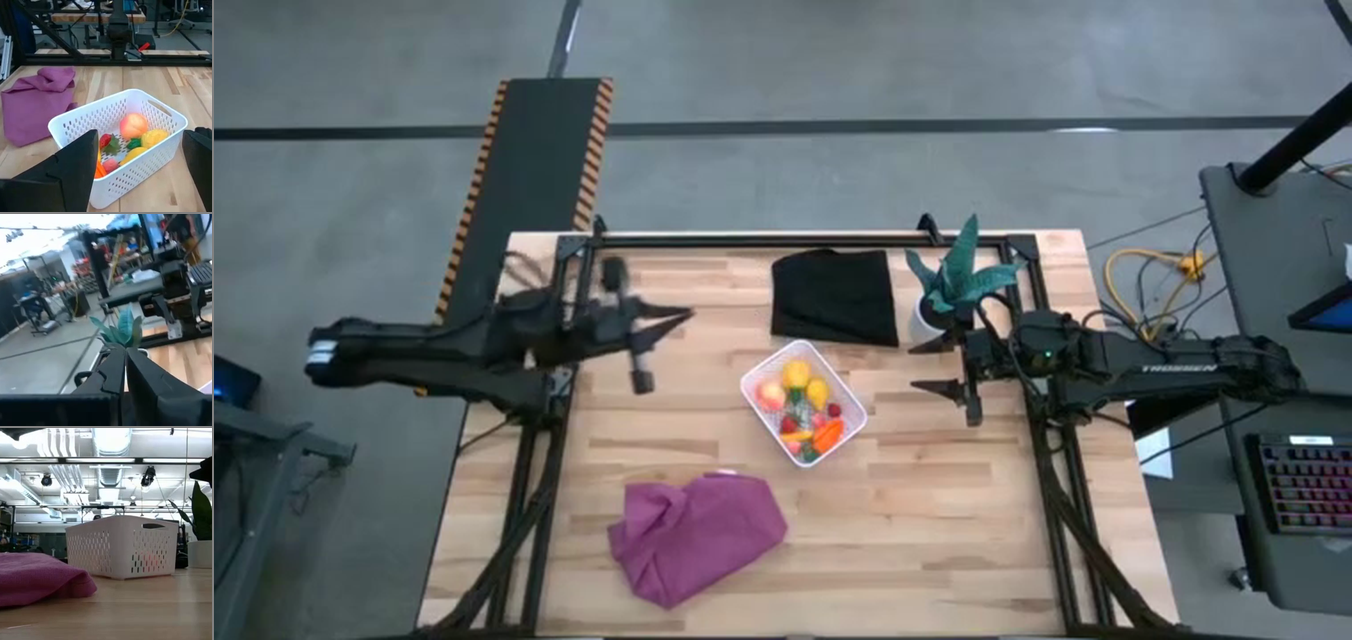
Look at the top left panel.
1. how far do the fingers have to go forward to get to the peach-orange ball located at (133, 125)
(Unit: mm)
About 235 mm
